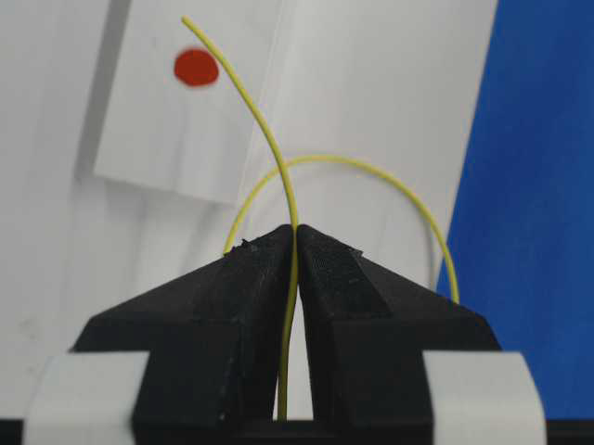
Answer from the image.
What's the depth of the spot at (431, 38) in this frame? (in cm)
25.2 centimetres
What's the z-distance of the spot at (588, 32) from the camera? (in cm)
25.7 centimetres
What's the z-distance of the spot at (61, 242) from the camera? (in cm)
24.1 centimetres
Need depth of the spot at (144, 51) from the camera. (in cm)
21.8 centimetres
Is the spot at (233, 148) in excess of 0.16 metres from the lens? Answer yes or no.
Yes
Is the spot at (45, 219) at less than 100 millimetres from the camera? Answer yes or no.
No
